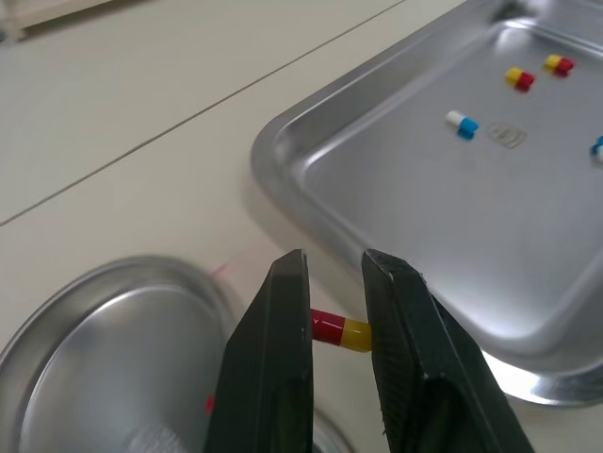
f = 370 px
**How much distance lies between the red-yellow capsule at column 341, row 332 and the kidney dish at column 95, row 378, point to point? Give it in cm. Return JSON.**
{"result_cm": 14.3}

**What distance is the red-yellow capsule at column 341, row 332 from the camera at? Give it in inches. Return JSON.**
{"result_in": 3.4}

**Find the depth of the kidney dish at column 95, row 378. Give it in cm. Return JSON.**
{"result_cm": 17.1}

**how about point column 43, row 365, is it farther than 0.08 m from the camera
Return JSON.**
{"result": true}

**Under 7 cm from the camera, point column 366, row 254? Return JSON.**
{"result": false}

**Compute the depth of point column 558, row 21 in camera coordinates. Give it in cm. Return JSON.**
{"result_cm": 31.6}

